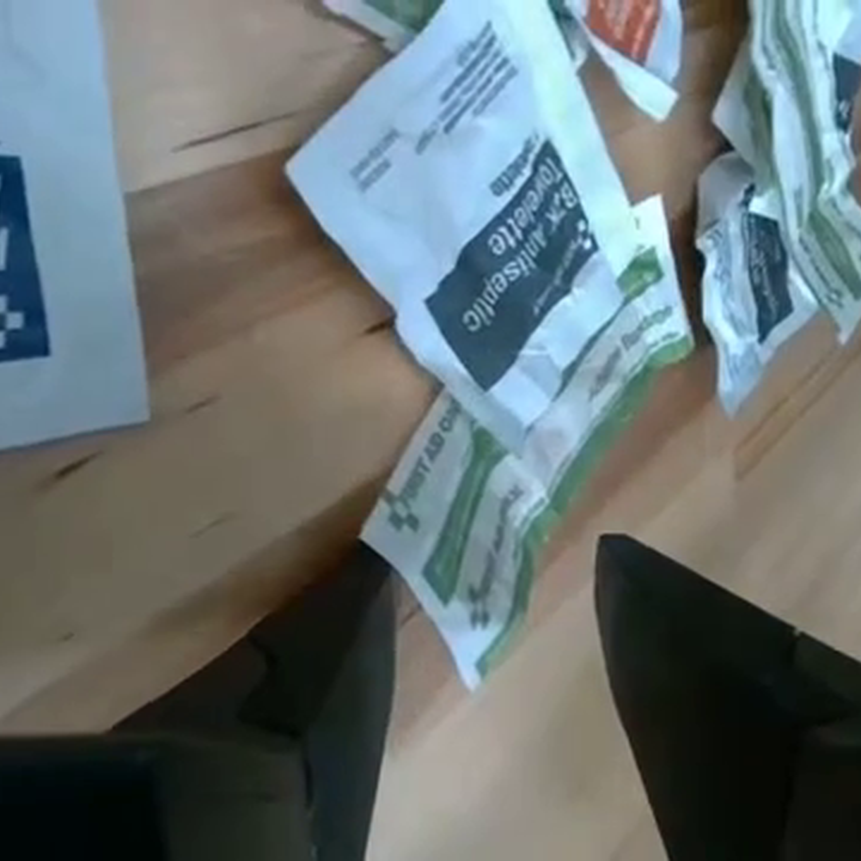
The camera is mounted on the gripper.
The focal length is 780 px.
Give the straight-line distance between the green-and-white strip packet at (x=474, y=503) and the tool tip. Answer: ~13 millimetres
